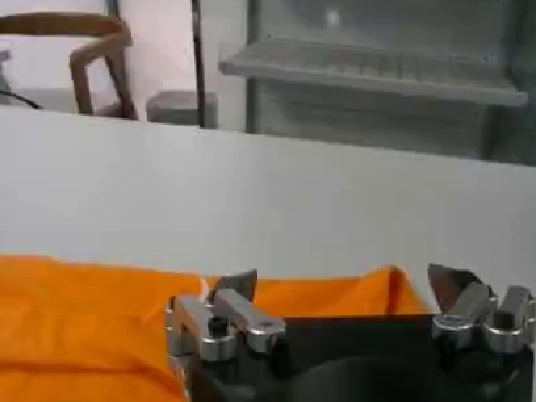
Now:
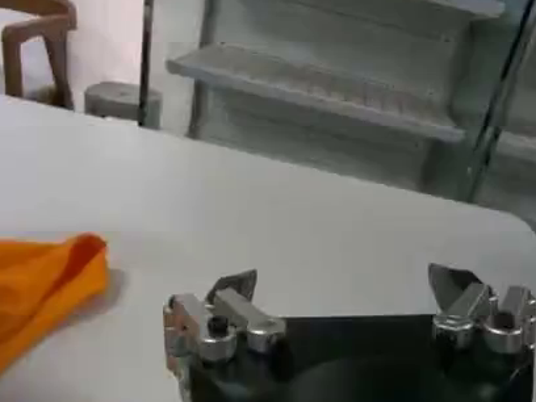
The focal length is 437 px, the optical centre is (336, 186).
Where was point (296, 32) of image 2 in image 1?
[340, 15]
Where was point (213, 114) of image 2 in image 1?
[267, 109]
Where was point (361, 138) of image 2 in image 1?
[418, 114]
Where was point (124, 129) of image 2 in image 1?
[193, 133]
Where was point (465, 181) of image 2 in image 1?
[535, 145]
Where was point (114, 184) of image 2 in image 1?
[194, 187]
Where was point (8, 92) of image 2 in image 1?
[79, 113]
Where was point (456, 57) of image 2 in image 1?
[510, 16]
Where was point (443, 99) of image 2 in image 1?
[500, 62]
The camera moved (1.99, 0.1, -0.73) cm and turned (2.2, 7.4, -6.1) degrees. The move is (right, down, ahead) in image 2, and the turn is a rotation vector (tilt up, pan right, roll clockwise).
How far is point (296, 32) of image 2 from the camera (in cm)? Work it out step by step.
Match in image 1: (340, 15)
Lens distortion: small
With the camera's turn undone = (340, 15) rotated by (-2.2, -7.4, 6.1) degrees = (301, 32)
Parallax in x = 301 - 296 = 5 px, too small to triangulate
Estimated depth ≈ 155.5 cm
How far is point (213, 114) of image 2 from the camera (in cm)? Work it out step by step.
Match in image 1: (267, 109)
Lens distortion: small
With the camera's turn undone = (267, 109) rotated by (-2.2, -7.4, 6.1) degrees = (216, 114)
Parallax in x = 216 - 213 = 3 px, too small to triangulate
Estimated depth ≈ 167.8 cm
